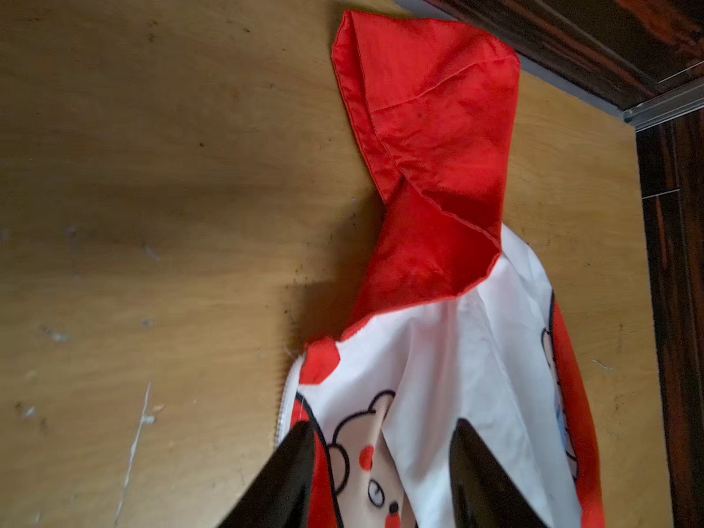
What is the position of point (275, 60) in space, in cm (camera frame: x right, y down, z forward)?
(-5.1, -12.9, 20.9)

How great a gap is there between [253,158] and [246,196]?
0.079 feet

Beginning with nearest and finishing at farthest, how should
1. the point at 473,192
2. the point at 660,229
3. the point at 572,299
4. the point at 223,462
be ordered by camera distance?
the point at 223,462
the point at 473,192
the point at 572,299
the point at 660,229

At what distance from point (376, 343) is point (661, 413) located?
1.788ft

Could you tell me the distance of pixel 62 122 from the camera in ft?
0.526

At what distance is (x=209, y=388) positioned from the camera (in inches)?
6.83

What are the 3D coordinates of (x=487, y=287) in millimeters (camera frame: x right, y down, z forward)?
(109, 18, 228)

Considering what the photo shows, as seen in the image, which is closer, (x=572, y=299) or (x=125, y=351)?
(x=125, y=351)

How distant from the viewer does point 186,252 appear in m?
0.175

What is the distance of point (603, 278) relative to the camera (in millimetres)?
373

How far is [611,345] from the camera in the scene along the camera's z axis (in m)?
0.368

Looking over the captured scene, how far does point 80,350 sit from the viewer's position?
15.4cm

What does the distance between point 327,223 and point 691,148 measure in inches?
24.37

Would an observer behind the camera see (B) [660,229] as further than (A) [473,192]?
Yes

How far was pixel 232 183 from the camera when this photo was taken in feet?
0.620

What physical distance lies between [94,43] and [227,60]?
0.204 feet

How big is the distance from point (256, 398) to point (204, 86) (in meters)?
0.178

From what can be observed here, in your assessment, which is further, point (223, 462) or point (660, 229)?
point (660, 229)

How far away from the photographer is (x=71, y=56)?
0.164 metres

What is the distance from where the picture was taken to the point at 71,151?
0.160 metres

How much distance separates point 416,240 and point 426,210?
3.0cm

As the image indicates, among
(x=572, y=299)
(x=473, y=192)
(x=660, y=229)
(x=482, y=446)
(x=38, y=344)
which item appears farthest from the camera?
(x=660, y=229)

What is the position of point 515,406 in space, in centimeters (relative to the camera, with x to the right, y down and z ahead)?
(9.3, 7.6, 15.9)
